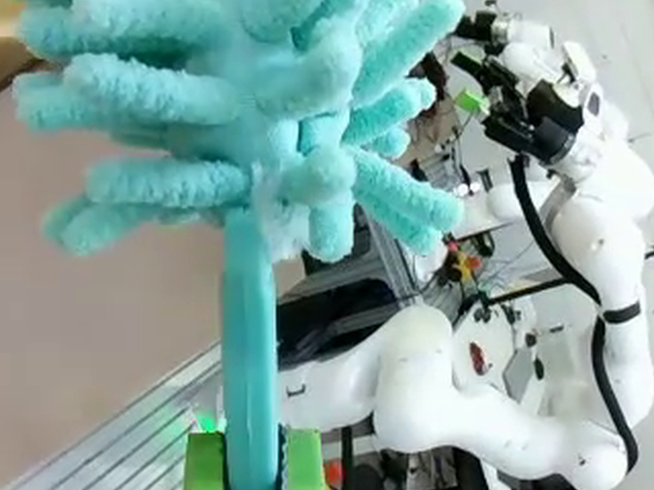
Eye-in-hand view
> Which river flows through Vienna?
The Danube flows through Vienna.
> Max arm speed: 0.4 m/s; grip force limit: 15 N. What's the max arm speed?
0.4 m/s
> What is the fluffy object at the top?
A teal microfiber duster
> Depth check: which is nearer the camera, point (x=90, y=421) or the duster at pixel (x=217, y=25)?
The duster at pixel (x=217, y=25).
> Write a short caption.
A robot gripper holds up a fluffy duster in a lab.
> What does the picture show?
A gripper with green fingertips holds a fluffy duster upright, with white robot arms and a cluttered workspace behind it.
